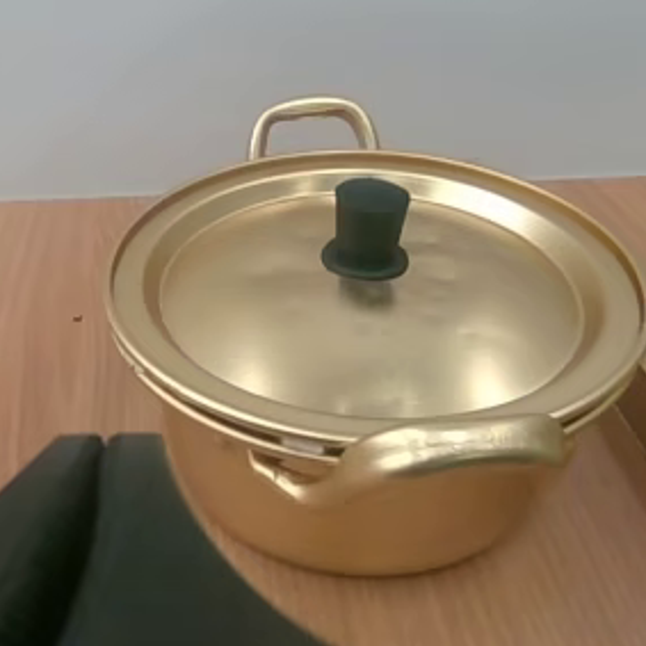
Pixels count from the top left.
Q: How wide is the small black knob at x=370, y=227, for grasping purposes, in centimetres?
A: 2.1cm
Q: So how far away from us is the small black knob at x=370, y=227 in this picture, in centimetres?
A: 26.8cm
